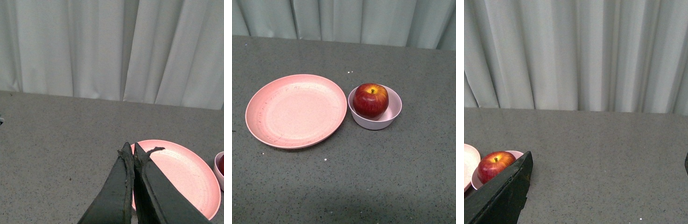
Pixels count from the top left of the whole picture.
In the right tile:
Q1. Please report the distance between the lens and the apple near 494,164. (in meters)
A1. 0.378 m.

Q2. Shift needed to aim at the apple near 494,164, excluding any forward motion (meters)?
A2. Left: 0.205 m, down: 0.209 m.

